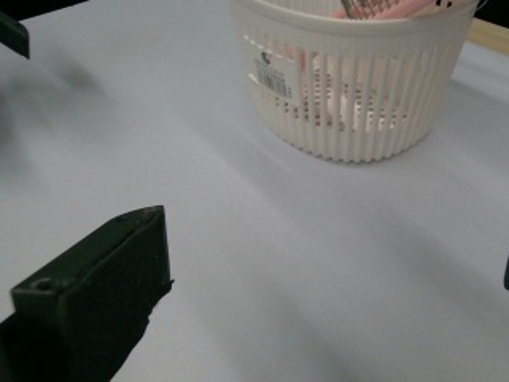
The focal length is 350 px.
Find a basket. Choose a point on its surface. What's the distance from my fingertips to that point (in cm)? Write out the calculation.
Where the fingertips would meet: pixel (329, 211), depth ≈ 11.2 cm
Basket: pixel (347, 77), depth ≈ 19.4 cm
Ahead = object depth - fingertip depth = 19.4 - 11.2 = 8.2 cm
Right of the fingertips ≈ 1.7 cm
Down from the fingertips ≈ -7.0 cm
Distance = √(ahead² + right² + down²) = √(8.2² + 1.7² + (-7.0)²) = 10.9 cm
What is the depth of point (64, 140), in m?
0.271
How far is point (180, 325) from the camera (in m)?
0.176
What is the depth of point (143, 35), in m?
0.372
